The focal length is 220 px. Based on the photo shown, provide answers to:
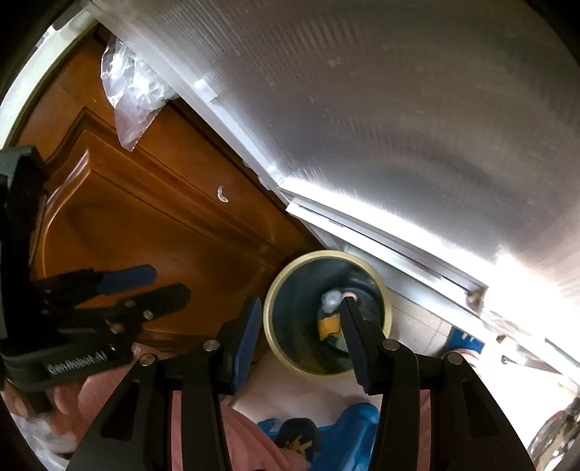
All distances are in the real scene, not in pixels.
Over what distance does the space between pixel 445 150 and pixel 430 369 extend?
0.105m

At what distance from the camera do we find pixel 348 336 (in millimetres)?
98

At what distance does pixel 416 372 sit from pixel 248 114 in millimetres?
205

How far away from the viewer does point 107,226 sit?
0.602 feet

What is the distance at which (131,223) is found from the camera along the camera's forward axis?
0.209m

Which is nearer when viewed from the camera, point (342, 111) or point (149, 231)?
point (342, 111)

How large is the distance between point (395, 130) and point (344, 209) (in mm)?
130

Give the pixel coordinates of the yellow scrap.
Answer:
(329, 325)

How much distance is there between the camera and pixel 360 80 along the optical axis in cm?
8.4

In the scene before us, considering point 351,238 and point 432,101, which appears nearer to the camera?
point 432,101

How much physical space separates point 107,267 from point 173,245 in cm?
10.1

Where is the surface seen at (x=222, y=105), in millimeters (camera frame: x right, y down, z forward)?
(-65, -120, 156)

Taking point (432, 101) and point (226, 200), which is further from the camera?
point (226, 200)

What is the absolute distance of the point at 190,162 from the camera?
0.765 feet

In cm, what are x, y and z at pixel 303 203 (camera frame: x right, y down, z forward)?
(0.7, -5.6, 28.6)

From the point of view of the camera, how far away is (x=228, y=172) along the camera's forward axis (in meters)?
0.285

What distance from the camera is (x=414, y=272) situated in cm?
22.0

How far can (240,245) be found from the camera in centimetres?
37.4
